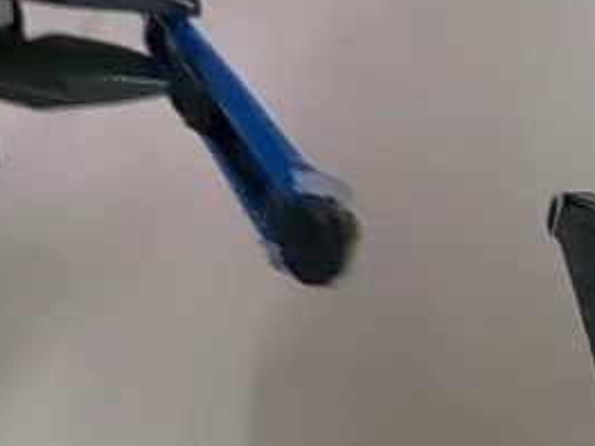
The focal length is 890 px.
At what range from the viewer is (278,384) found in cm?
24.6

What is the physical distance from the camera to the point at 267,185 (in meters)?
0.146

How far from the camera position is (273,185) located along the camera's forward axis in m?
0.142

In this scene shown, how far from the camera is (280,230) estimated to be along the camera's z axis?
140 mm

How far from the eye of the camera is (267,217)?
144mm

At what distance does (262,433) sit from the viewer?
9.50 inches
